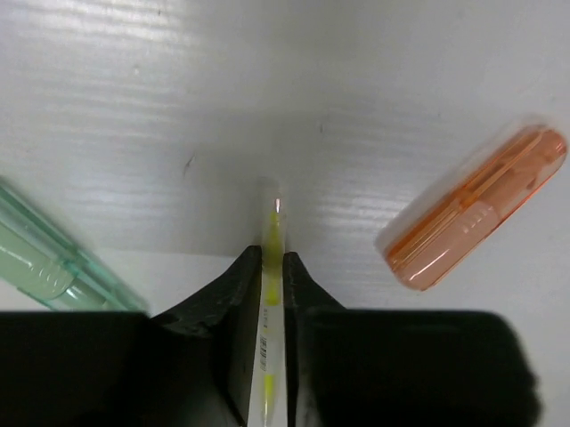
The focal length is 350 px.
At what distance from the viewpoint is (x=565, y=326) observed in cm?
21.0

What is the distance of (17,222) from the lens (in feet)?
0.402

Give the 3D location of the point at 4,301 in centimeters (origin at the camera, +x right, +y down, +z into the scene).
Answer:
(-12.0, 3.6, 14.8)

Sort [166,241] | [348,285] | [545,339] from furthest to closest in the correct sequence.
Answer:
[545,339] > [348,285] > [166,241]

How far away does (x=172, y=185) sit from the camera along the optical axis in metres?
0.132

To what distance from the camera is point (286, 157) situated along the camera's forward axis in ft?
0.436

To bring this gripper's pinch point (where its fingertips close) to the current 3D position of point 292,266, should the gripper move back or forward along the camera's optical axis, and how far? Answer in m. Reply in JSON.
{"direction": "back", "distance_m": 0.031}

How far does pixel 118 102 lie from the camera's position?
116mm

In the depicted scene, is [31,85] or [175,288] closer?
[31,85]

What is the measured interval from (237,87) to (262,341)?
0.123 meters

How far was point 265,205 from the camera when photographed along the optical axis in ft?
0.466

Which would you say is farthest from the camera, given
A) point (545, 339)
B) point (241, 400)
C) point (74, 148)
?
point (545, 339)

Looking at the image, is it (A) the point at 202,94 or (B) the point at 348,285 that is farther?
(B) the point at 348,285

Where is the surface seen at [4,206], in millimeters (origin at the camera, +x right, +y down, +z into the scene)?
(-98, -3, 121)

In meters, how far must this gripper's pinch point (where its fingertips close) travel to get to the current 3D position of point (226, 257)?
0.019

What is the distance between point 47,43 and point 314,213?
10.7 centimetres

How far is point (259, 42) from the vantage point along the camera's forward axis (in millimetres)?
112

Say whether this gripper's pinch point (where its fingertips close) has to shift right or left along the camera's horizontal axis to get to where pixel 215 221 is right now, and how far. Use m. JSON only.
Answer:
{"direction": "left", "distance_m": 0.022}

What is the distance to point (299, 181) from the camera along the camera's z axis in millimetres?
139

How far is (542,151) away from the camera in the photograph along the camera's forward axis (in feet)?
0.450

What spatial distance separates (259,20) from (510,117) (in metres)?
0.104

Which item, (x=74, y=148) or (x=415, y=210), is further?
(x=415, y=210)

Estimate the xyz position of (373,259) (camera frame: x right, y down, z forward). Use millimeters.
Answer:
(41, 20, 164)

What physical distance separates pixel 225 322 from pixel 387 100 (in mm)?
98

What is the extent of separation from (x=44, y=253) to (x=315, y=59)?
12.0cm

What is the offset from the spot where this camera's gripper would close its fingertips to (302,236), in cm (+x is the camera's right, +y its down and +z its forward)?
(1.4, -0.8, 0.2)

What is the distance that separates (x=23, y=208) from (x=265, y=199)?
8.8 centimetres
